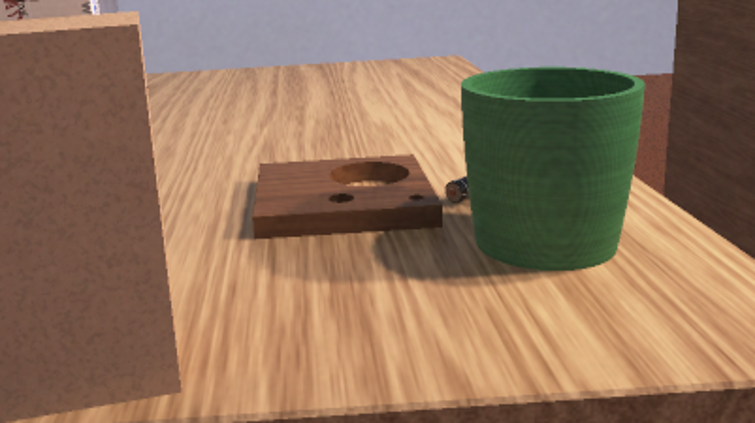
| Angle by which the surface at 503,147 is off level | 86° |
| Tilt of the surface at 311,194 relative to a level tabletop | 0° |
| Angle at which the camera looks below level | 21° |
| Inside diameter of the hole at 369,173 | 5.4 centimetres |
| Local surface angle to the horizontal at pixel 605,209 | 83° |
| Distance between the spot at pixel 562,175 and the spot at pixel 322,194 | 15.9 centimetres |
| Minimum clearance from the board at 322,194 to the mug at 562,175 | 2.0 centimetres |
